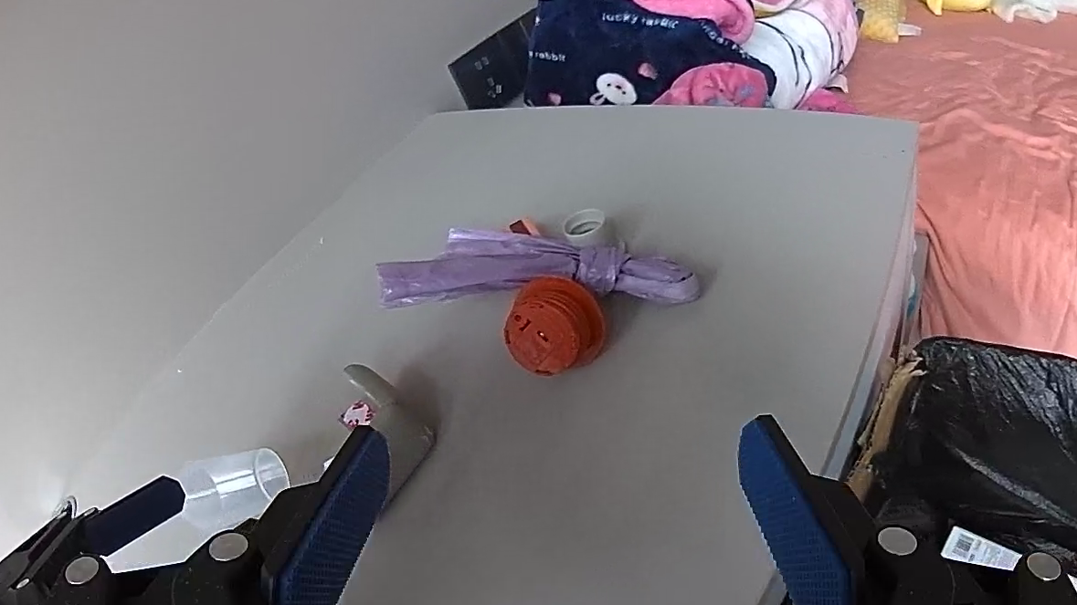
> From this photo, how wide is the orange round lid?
approx. 4.5 centimeters
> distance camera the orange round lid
approx. 23.9 centimeters
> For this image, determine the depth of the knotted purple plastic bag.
approx. 25.6 centimeters
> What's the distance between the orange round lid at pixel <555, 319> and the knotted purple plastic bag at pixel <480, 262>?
approx. 4.6 centimeters
